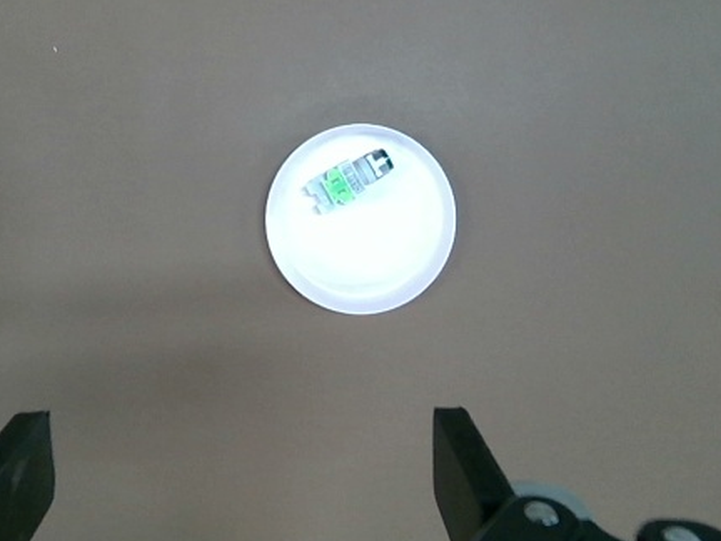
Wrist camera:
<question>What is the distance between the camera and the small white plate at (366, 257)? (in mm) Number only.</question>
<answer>639</answer>
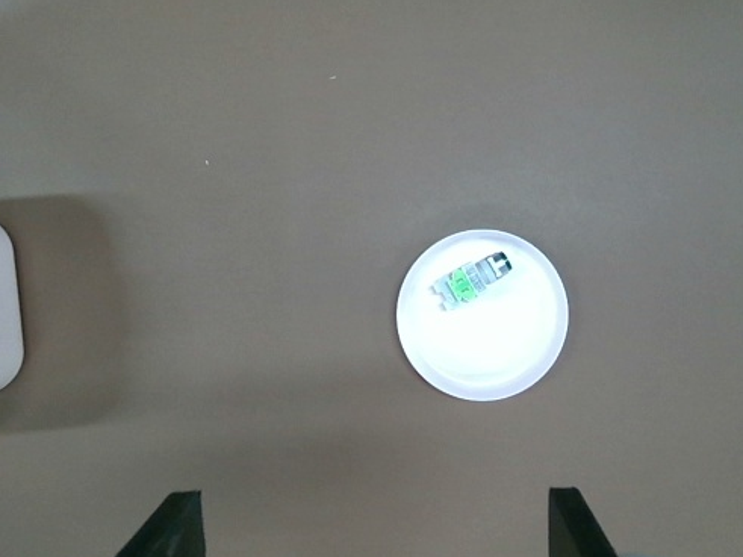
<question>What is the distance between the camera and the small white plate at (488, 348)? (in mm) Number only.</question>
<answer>642</answer>
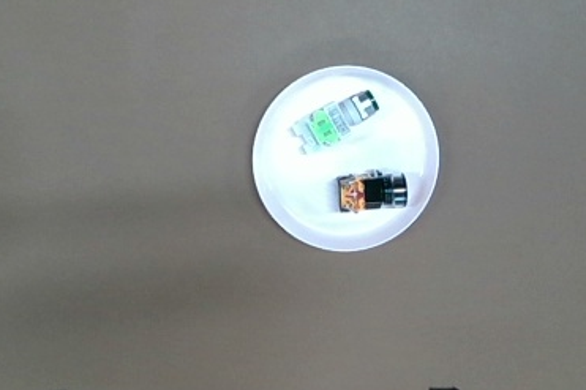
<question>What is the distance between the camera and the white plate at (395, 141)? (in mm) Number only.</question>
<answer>614</answer>
